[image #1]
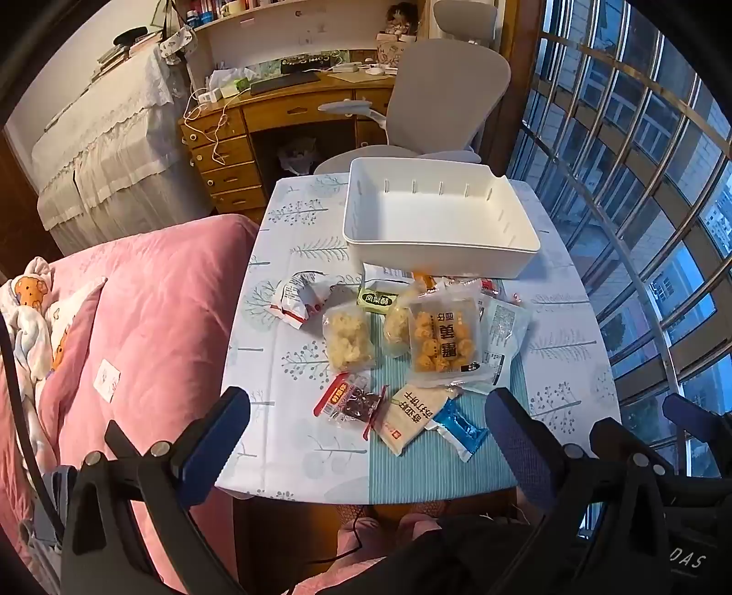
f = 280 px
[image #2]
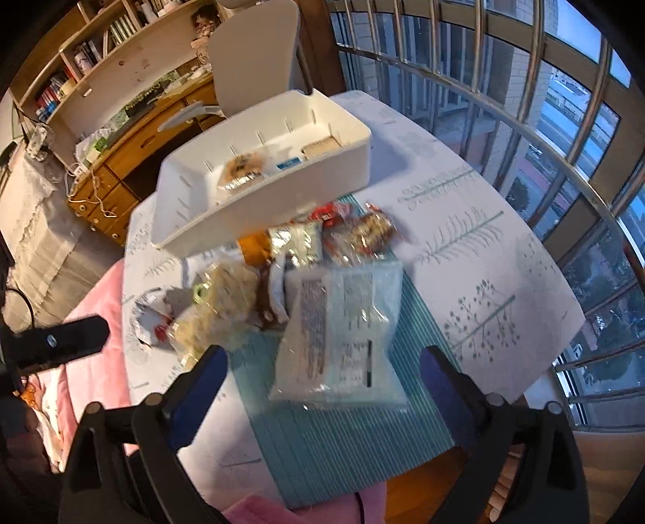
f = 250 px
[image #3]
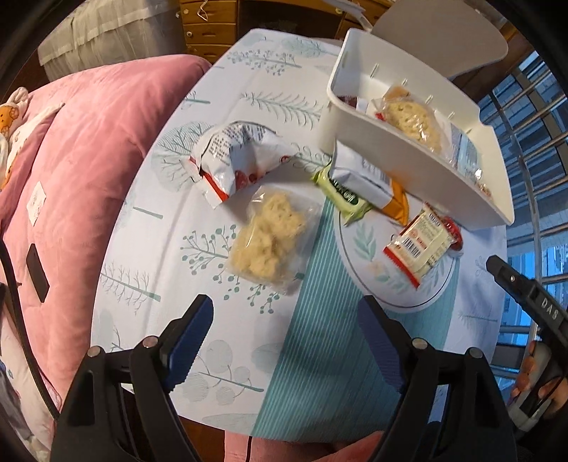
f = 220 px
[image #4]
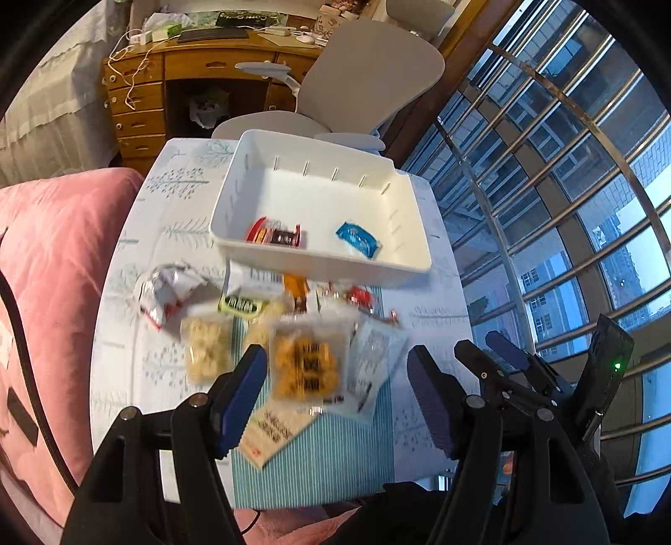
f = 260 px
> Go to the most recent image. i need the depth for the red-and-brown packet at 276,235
I'd estimate 377 millimetres.
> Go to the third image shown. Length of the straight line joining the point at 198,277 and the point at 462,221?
Estimated: 351 millimetres.
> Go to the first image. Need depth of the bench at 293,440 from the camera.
The camera is 328 millimetres from the bench at 293,440.
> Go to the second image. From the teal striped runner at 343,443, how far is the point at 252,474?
Looks like 113 millimetres.
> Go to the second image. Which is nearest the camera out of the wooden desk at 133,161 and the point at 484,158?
The wooden desk at 133,161, by the look of it.
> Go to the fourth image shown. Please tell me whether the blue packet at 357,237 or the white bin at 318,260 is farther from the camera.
The blue packet, I'd say.
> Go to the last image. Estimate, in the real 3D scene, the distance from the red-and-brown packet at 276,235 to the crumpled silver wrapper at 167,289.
Close to 178 millimetres.
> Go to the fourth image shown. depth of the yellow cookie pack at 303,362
Somewhere near 261 millimetres.
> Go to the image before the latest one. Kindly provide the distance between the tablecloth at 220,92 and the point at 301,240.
231 millimetres or so.
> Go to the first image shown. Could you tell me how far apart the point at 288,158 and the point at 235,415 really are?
Around 1654 millimetres, point to point.
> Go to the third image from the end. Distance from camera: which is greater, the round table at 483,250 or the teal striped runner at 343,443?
The more distant is the round table.
